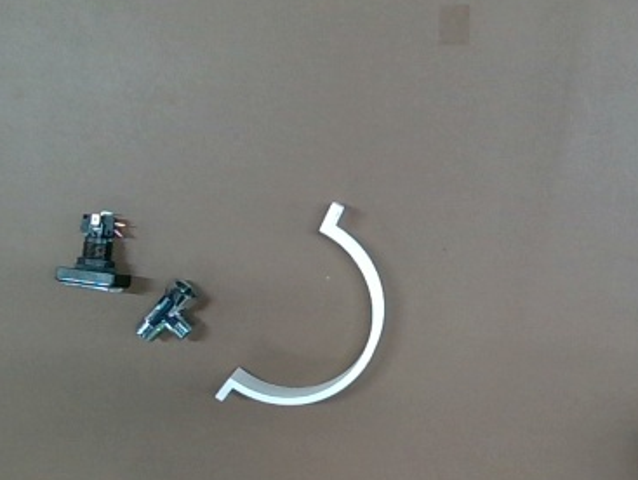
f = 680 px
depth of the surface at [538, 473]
550 millimeters.
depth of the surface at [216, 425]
598 millimeters.
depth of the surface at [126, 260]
600 millimeters.
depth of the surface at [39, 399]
626 millimeters.
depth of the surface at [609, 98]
517 millimeters.
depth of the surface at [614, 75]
515 millimeters.
